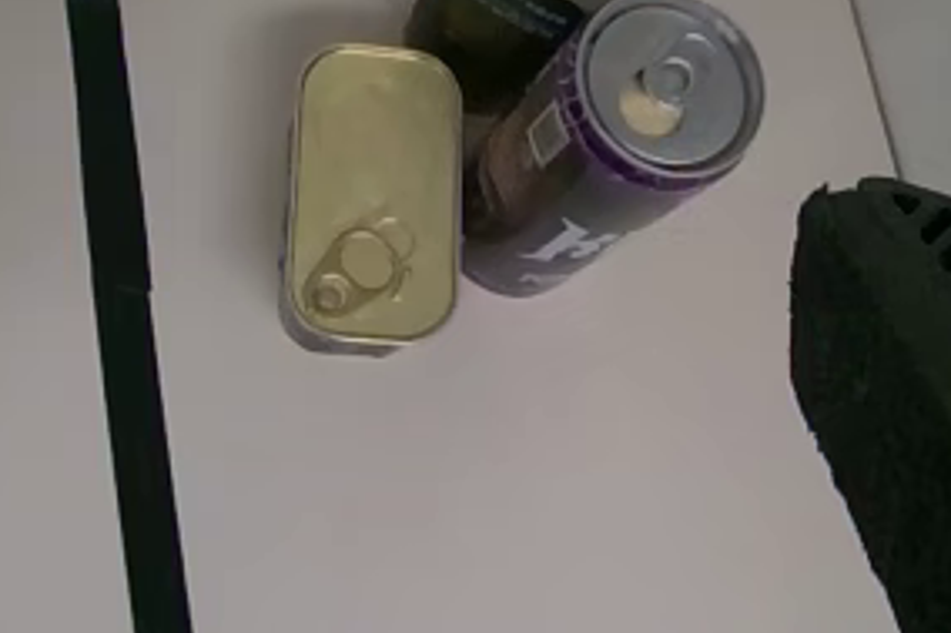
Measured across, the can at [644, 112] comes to 52 mm.
